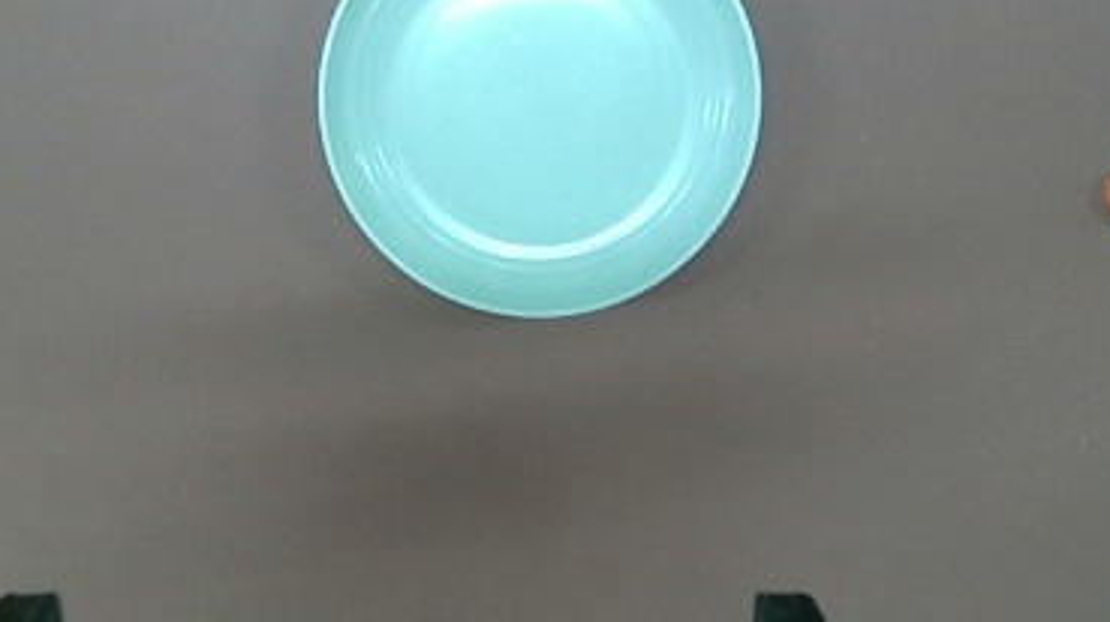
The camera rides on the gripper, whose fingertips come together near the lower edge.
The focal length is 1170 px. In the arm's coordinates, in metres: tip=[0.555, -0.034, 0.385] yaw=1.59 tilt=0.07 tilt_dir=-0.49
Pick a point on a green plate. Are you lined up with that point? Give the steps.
Green plate: pixel (539, 61)
Where the gripper would land: (491, 190)
Error right in the image ~ 0.023 m
Error up in the image ~ 0.059 m
Image right, in the arm's axes = (cos(yaw), sin(yaw)) = (cos(1.59), sin(1.59)) = (-0.019, 1.000)
Image up, in the arm's axes = (-sin(yaw), cos(yaw)) = (-1.000, -0.019)
Move = error right * image right + error up * image up = 0.023 * (-0.019, 1.000) + 0.059 * (-1.000, -0.019) = (-0.059, 0.022) m
Target = tip + move = (0.555, -0.034) + (-0.059, 0.022) = (0.496, -0.012) m
Length of the move = sqrt((-0.059)**2 + 0.022**2) = 0.063 m
Lined up (within 0.02 m)? 0.063 >= 0.02, so no
